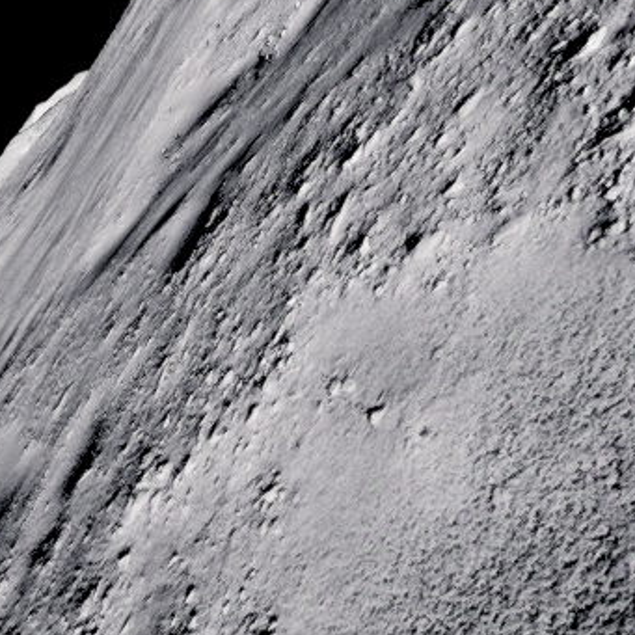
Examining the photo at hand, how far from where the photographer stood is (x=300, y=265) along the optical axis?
84.0 inches

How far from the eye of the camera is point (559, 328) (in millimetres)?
1189

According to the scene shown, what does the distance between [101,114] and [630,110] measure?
1533cm

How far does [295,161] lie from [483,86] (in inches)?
42.2

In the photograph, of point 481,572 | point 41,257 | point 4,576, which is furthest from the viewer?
point 41,257

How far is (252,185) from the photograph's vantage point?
3013 mm

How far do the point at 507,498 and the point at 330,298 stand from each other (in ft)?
3.00

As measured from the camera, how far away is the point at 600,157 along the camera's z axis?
134 centimetres

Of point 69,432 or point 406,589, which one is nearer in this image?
point 406,589

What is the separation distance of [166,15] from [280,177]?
39.8ft

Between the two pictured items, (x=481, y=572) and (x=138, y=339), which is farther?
(x=138, y=339)

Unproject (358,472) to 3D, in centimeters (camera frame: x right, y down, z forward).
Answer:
(9, 36, 139)

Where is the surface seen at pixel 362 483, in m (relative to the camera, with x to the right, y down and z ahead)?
(0.10, 0.38, 1.36)

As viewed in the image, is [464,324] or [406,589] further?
[464,324]

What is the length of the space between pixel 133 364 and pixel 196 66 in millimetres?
4918

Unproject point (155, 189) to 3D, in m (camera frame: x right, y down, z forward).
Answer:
(-1.55, -1.21, 5.55)

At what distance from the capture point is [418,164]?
6.16 ft

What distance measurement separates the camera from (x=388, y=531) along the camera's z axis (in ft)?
4.07

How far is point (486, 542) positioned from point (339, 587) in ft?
1.18

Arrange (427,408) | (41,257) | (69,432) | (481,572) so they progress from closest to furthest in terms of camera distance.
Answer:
1. (481,572)
2. (427,408)
3. (69,432)
4. (41,257)

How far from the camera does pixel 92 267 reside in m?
5.59

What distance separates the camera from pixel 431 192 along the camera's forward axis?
1.74m

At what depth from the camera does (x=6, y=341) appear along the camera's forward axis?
288 inches
